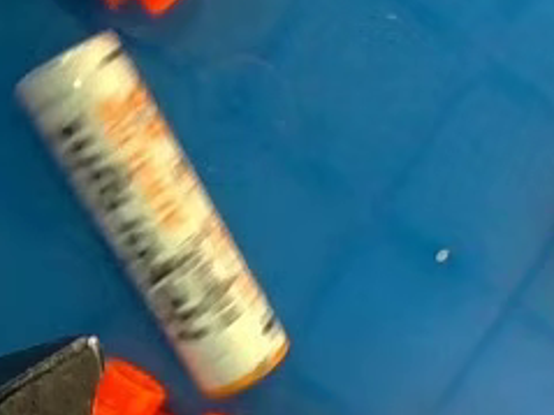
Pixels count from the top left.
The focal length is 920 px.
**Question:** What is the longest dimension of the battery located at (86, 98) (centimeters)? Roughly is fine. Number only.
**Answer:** 5

